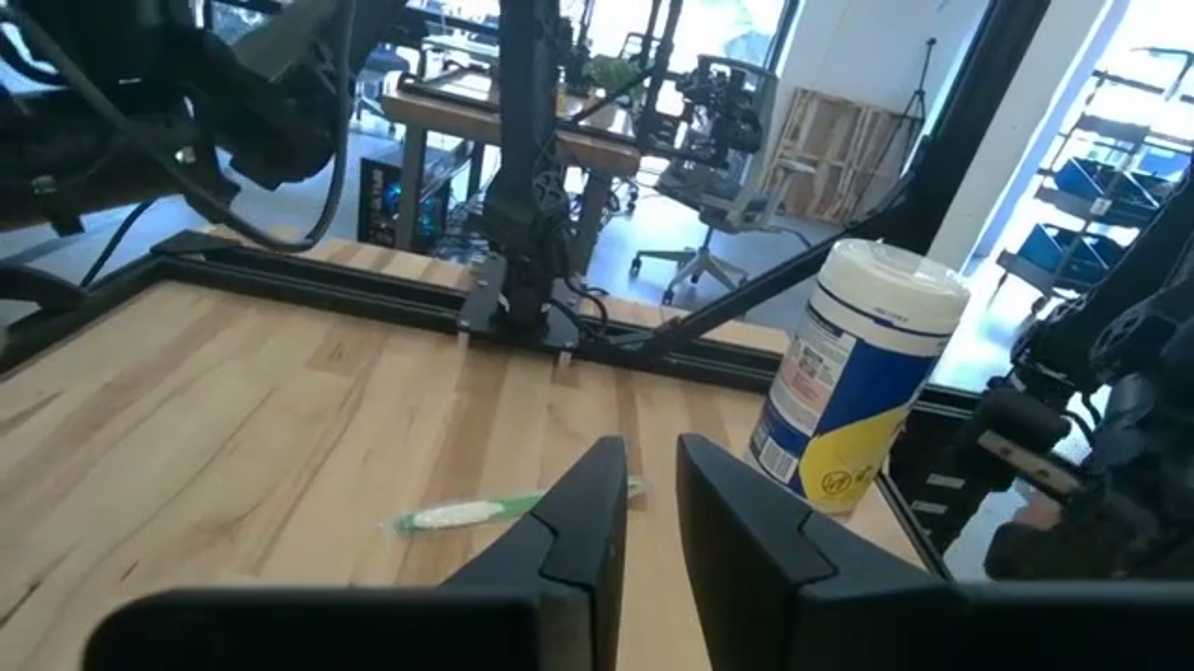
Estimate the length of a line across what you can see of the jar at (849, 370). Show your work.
True size: about 9.9 cm
Endpoints: (792, 340), (911, 402)
Size in the image = sqrt((911 - 792)^2 + (402 - 340)^2) = 134 px
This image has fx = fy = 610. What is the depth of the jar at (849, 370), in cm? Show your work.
Depth = focal length * true size / size in the image = 610 * 9.9 / 134 = 45.1 cm
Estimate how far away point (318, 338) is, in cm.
57.3
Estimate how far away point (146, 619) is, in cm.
3.4
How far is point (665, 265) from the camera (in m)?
3.374
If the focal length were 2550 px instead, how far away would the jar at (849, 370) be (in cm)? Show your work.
Depth = focal length * true size / size in the image = 2550 * 9.9 / 134 = 188.4 cm
